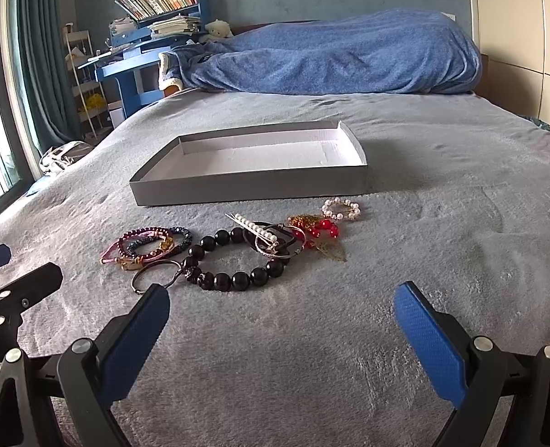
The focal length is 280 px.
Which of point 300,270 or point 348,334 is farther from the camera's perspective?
point 300,270

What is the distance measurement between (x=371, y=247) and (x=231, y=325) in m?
0.13

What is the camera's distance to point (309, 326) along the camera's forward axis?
0.17 metres

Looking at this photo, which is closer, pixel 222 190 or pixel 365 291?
pixel 365 291

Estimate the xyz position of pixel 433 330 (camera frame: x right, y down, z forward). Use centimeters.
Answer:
(5.2, 3.6, 7.7)

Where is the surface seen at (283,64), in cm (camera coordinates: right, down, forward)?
(3.4, -64.2, 100.8)

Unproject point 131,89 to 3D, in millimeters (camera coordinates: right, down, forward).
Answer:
(-1102, -1007, 1764)

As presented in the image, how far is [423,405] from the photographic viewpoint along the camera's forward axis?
0.379ft

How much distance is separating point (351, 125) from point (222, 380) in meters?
0.53

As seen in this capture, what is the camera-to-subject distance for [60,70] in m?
1.41

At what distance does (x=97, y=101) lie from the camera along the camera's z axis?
181.1 centimetres

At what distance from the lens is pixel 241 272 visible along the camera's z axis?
0.21m

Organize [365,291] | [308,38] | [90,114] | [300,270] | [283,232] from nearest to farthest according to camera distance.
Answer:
[365,291] → [300,270] → [283,232] → [308,38] → [90,114]

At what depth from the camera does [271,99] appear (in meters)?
0.88

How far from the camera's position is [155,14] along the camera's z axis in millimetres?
1361

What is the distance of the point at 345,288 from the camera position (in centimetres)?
19.8

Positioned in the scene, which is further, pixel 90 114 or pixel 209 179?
pixel 90 114

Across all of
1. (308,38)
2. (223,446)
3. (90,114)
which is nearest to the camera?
(223,446)

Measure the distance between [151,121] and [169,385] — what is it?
779mm

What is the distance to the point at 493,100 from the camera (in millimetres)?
1203

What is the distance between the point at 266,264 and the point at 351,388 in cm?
12.6

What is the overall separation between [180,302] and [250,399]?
0.10 m

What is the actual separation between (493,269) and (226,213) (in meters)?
0.27
